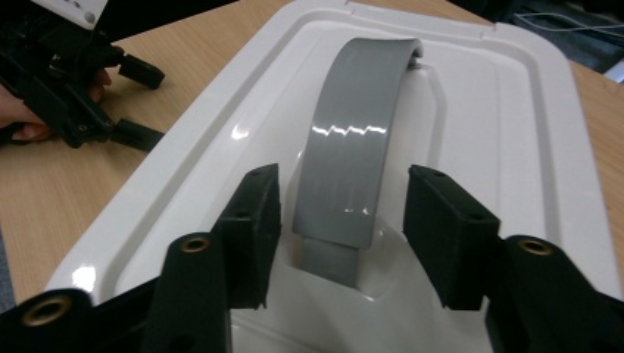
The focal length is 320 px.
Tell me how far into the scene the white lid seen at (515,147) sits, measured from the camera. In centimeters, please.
around 14.9 cm
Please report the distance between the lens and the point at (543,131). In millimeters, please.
around 145 mm
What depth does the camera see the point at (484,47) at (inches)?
around 7.4 in
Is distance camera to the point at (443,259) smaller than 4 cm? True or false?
false
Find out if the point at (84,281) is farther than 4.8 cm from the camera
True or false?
true
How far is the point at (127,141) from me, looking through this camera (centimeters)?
around 27.6 cm
